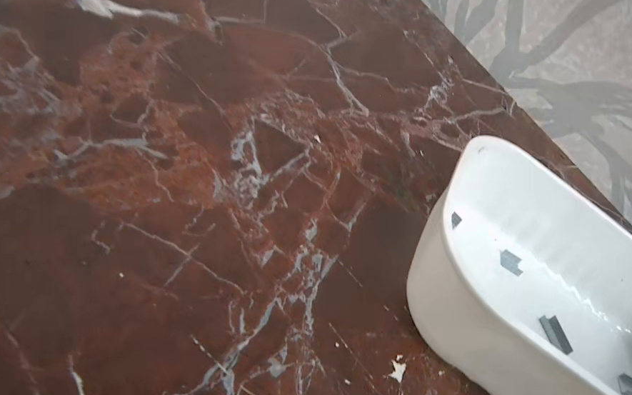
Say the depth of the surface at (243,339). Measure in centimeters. 24.1 cm
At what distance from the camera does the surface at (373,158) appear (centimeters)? 37.2 cm
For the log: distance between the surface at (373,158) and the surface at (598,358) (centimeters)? 21.9 cm
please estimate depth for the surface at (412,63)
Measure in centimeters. 50.5 cm
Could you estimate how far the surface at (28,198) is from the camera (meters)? 0.243 m
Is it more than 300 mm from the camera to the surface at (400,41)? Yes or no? yes
